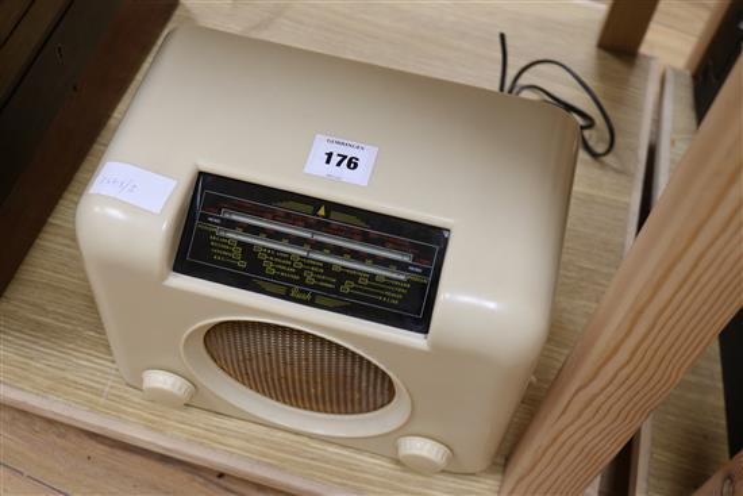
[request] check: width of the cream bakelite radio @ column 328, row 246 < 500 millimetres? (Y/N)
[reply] Y
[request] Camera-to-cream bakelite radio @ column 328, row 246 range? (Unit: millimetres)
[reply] around 916 millimetres
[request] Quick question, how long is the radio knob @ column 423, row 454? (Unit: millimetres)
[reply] around 39 millimetres
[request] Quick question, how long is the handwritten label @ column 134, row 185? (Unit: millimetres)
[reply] around 49 millimetres
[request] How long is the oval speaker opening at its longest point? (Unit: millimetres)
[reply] around 141 millimetres
